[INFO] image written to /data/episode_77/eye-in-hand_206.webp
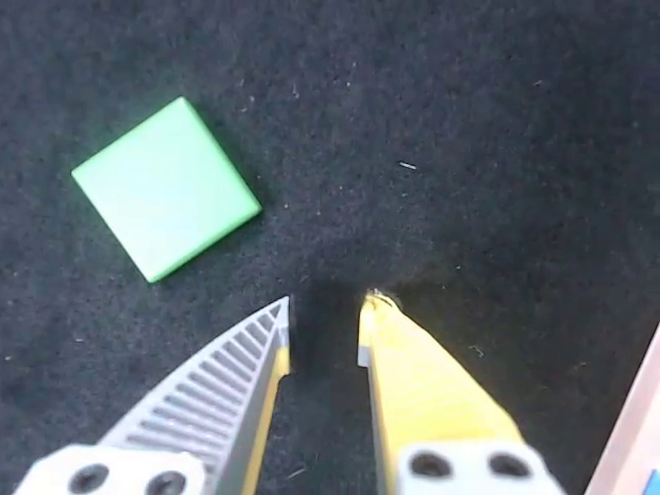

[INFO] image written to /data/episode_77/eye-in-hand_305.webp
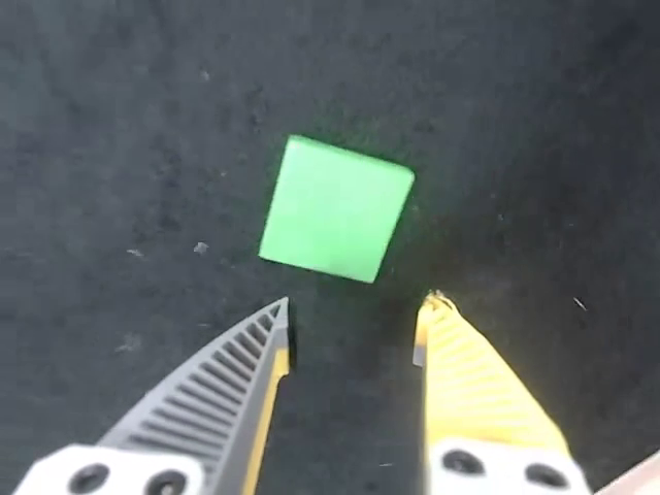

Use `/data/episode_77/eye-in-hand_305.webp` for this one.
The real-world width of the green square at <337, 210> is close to 35 mm.
